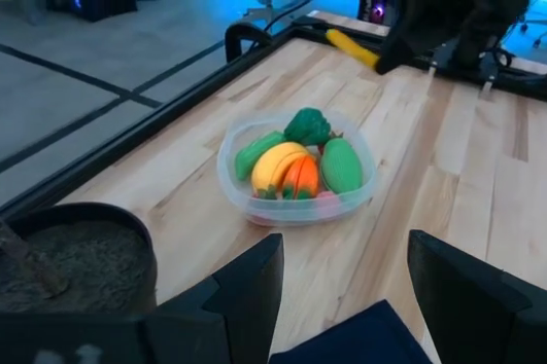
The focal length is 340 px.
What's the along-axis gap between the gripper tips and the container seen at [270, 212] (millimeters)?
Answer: 201
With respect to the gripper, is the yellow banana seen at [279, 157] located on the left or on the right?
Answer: left
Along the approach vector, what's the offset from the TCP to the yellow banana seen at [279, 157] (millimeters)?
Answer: 280
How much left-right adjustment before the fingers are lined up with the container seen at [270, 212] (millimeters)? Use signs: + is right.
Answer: -53
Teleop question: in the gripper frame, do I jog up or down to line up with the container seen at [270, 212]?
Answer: down
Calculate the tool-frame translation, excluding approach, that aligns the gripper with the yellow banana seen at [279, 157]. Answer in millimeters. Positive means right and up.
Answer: [-50, -43]
